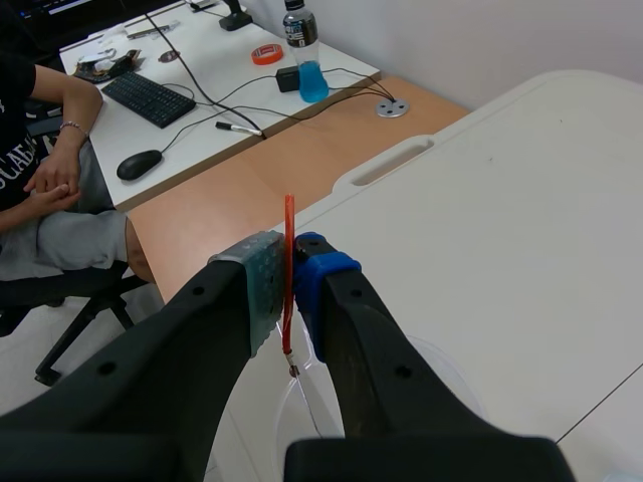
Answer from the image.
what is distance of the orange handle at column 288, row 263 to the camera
~13 cm.

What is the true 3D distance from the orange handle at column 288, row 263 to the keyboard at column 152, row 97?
~112 cm.

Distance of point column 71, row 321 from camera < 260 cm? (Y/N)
Y.

